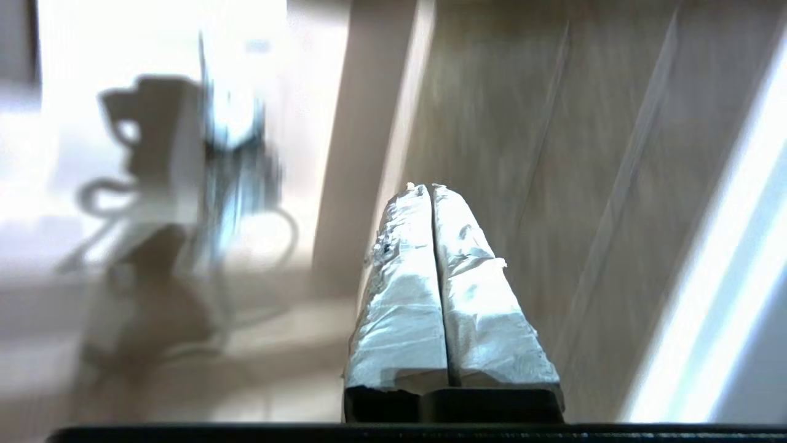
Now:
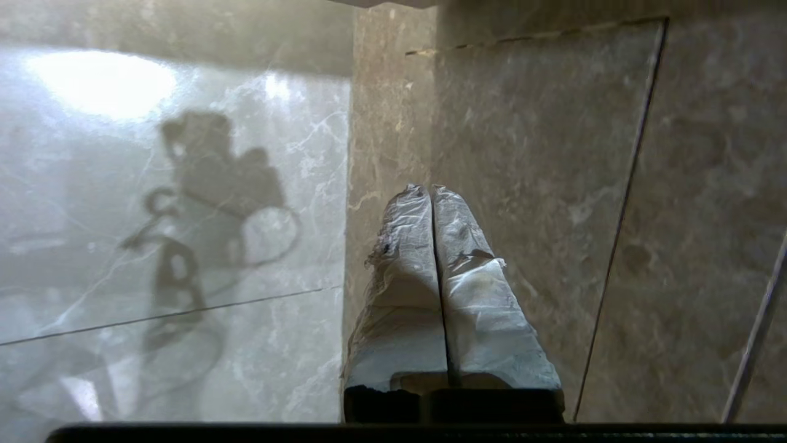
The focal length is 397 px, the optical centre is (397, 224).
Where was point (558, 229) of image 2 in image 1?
[492, 179]
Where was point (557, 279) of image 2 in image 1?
[487, 218]
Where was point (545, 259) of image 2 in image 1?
[480, 203]
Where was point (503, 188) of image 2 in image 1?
[457, 148]
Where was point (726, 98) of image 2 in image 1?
[602, 84]
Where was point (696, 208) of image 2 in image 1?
[579, 160]
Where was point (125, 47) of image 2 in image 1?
out of view
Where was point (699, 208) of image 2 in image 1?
[580, 160]
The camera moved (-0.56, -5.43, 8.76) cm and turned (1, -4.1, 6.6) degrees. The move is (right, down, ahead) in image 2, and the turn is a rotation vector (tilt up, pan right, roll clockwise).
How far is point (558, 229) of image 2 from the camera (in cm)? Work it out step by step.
Match in image 1: (492, 179)
Lens distortion: small
Corrected for the turn = (492, 179) rotated by (-1, 4.1, -6.6) degrees = (517, 173)
Shift in y = 173 - 229 = -56 px
Pixels from centre = 173 - 224 = -51 px
Depth = (focal length × move down - pixels from centre × move ahead) / shift = (397 × (-5.43) - (-51) × 8.76) / (-56) = (-2155.71 - (-446.76)) / (-56) = -1708.95 / (-56) = 30.5 cm
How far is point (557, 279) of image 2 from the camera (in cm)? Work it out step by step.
Match in image 1: (487, 218)
Lens distortion: small
Corrected for the turn = (487, 218) rotated by (-1, 4.1, -6.6) degrees = (516, 213)
Shift in y = 213 - 279 = -66 px
Pixels from centre = 213 - 224 = -11 px
Depth = (focal length × move down - pixels from centre × move ahead) / shift = (397 × (-5.43) - (-11) × 8.76) / (-66) = (-2155.71 - (-96.36)) / (-66) = -2059.35 / (-66) = 31.2 cm
